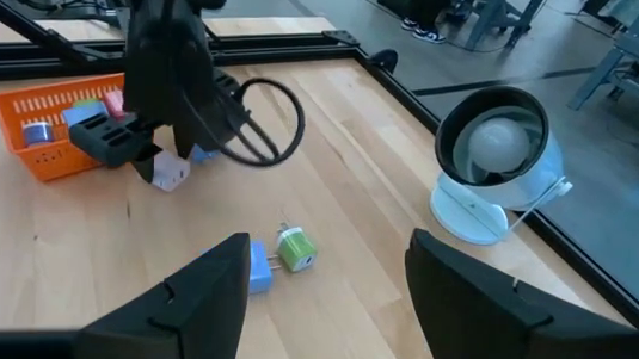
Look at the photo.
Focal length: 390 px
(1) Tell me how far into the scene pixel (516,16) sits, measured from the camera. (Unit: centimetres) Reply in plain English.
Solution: Looks like 350.1 centimeters.
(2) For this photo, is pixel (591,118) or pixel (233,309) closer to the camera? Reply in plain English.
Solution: Pixel (233,309), it seems.
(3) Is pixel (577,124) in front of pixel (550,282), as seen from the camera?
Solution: No
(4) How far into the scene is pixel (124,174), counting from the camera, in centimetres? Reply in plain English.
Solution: The camera is 44.5 centimeters from pixel (124,174).
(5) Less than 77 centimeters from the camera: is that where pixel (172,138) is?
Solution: Yes
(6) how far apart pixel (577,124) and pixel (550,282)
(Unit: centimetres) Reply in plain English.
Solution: About 280.8 centimeters, straight-line.
